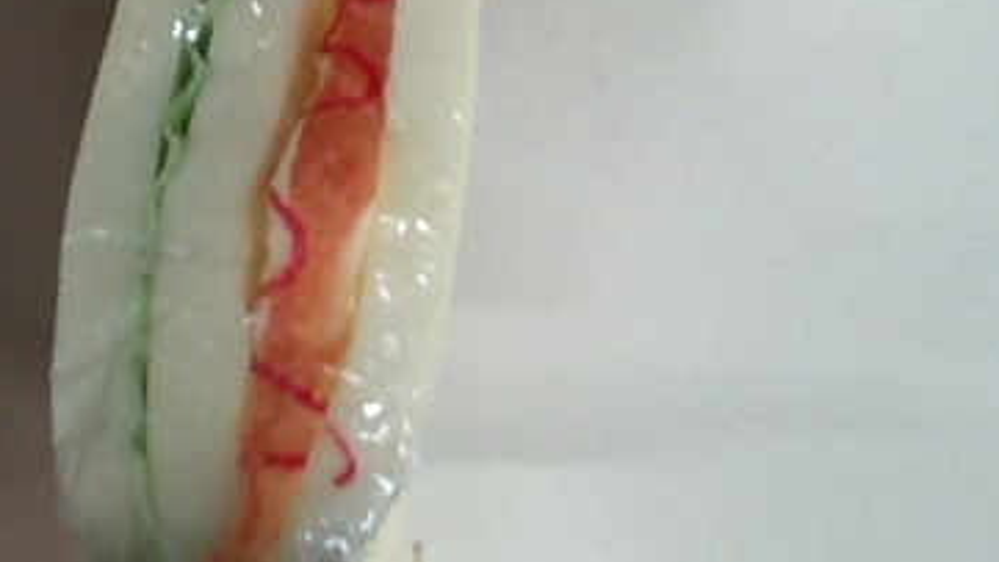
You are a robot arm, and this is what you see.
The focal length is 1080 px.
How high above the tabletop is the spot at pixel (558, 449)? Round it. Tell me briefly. Measured up from the tabletop, the spot at pixel (558, 449) is at 0 inches.
